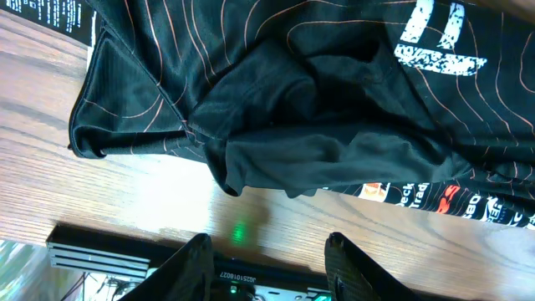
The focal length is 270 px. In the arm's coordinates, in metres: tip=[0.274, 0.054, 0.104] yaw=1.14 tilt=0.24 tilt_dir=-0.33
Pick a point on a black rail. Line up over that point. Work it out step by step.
Black rail: at (125, 250)
Spot straight below the gripper: (264, 104)
Offset right in the image: about -0.155 m
Offset up in the image: about -0.192 m
Image right, in the arm's axes = (cos(yaw), sin(yaw)) = (cos(1.14), sin(1.14)) = (0.418, 0.909)
Image up, in the arm's axes = (-sin(yaw), cos(yaw)) = (-0.909, 0.418)
Move = offset right * image right + offset up * image up = -0.155 * (0.418, 0.909) + (-0.192) * (-0.909, 0.418) = (0.110, -0.221) m
New position = tip + move = (0.274, 0.054) + (0.110, -0.221) = (0.384, -0.167) m
Distance to move = sqrt(0.110^2 + (-0.221)^2) = 0.247 m
Lined up before the move (within 0.02 m)? 0.247 >= 0.02, so no
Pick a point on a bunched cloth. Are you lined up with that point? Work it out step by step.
Bunched cloth: at (318, 125)
Spot straight below the gripper: (264, 104)
Offset right in the image: about 0.034 m
Offset up in the image: about -0.012 m
Image right, in the arm's axes = (cos(yaw), sin(yaw)) = (cos(1.14), sin(1.14)) = (0.418, 0.909)
Image up, in the arm's axes = (-sin(yaw), cos(yaw)) = (-0.909, 0.418)
Move = offset right * image right + offset up * image up = 0.034 * (0.418, 0.909) + (-0.012) * (-0.909, 0.418) = (0.025, 0.026) m
New position = tip + move = (0.274, 0.054) + (0.025, 0.026) = (0.299, 0.080) m
Distance to move = sqrt(0.025^2 + 0.026^2) = 0.036 m
Lined up (within 0.02 m)? 0.036 >= 0.02, so no
